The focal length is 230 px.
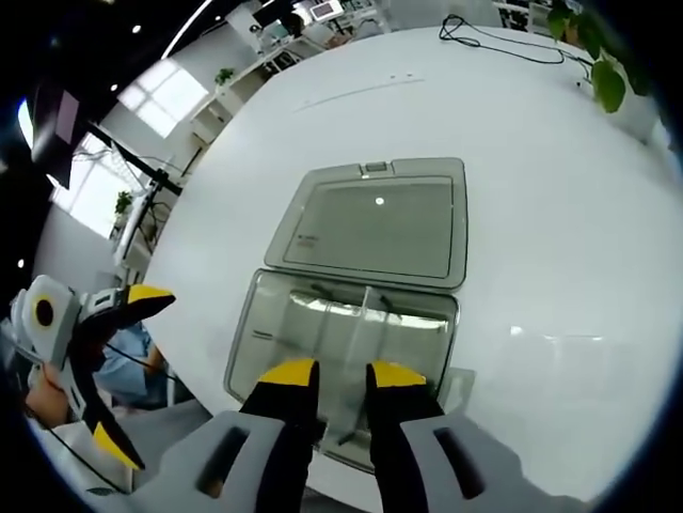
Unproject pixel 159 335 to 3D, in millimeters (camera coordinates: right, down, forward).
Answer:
(-380, 153, 337)

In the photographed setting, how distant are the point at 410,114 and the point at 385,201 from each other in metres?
0.173

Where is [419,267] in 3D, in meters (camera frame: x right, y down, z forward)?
(0.052, 0.004, 0.145)

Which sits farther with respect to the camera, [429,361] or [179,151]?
[179,151]

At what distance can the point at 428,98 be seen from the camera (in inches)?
9.92

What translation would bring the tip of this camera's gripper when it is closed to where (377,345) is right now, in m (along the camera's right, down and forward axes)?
(0.023, 0.003, 0.038)

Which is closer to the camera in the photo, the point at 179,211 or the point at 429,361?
the point at 429,361

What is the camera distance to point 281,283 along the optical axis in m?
0.198

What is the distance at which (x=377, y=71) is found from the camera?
14.12 inches

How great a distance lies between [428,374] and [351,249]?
111mm

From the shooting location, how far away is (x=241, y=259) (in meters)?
0.281

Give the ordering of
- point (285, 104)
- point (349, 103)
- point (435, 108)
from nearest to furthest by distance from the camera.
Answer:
point (435, 108) < point (349, 103) < point (285, 104)

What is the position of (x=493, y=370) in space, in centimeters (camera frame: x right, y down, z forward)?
(10.6, 7.6, 11.8)

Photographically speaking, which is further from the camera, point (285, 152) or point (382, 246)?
point (285, 152)

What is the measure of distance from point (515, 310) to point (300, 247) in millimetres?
185

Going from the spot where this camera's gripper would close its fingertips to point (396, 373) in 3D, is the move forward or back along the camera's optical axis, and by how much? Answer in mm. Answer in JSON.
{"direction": "back", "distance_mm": 33}

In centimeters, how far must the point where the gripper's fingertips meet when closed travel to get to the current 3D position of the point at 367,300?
4.1

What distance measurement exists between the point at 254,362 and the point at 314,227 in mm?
137

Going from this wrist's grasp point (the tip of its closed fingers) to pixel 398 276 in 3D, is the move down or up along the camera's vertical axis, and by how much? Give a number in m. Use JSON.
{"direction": "up", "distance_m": 0.052}

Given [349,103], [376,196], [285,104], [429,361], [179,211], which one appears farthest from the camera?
[179,211]

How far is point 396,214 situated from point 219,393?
28.2 centimetres

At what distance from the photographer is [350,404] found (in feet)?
0.498

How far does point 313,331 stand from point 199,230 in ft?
1.171

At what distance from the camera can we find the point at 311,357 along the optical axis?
0.600 ft

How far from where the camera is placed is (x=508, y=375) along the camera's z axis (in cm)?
11.1

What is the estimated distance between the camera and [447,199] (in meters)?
0.156

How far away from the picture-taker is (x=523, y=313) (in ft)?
0.400
